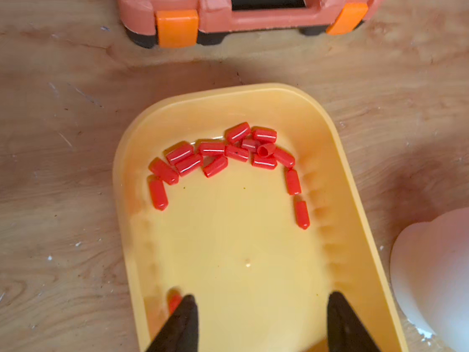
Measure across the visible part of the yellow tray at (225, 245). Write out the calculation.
True size: about 17.0 cm
Opposite edges: (127, 272), (369, 231)
Size in the image = sqrt((369 - 127)^2 + (272 - 231)^2) = 245 px
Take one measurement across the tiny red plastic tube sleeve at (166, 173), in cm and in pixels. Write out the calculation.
True size: about 2.6 cm
Opposite edges: (151, 162), (177, 181)
Size in the image = sqrt((177 - 151)^2 + (181 - 162)^2) = 32 px
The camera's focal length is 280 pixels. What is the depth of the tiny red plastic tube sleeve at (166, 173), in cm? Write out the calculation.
Distance from the camera = focal length * true size / size in the image = 280 * 2.6 / 32 = 22.8 cm
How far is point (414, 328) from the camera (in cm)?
27.6
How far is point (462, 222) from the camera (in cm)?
23.2
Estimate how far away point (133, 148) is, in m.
0.189
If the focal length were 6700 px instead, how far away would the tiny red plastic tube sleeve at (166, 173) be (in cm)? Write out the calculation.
Distance from the camera = focal length * true size / size in the image = 6700 * 2.6 / 32 = 544.4 cm
